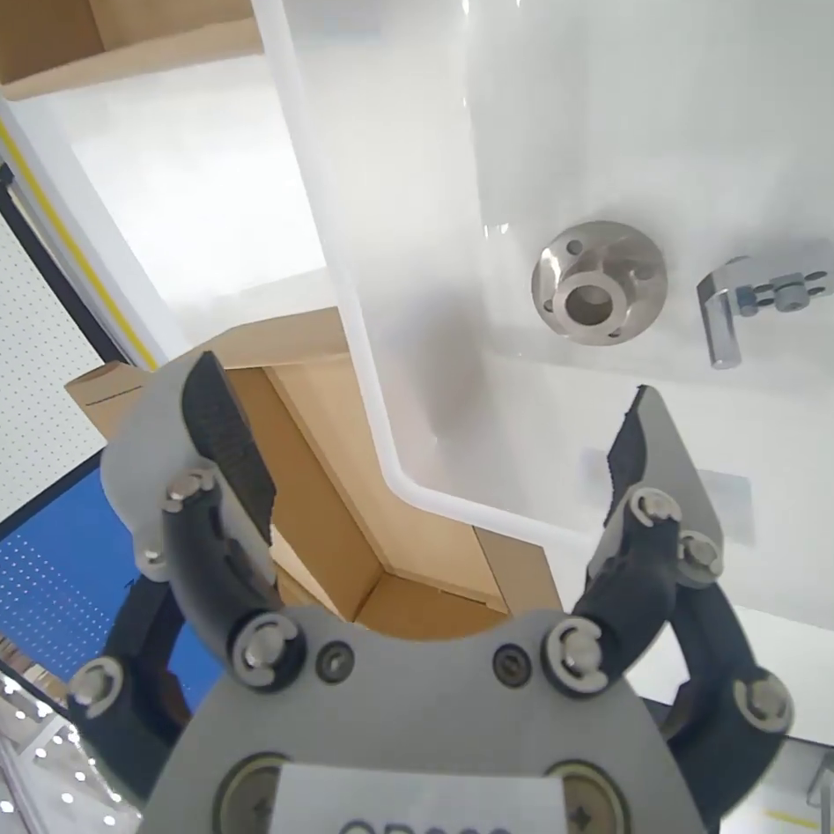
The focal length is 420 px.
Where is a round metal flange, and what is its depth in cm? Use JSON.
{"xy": [598, 284], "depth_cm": 16.8}
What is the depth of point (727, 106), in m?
0.129
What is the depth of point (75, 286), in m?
1.666
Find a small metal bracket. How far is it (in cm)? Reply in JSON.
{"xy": [761, 291], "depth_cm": 14.4}
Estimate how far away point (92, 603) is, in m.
1.565
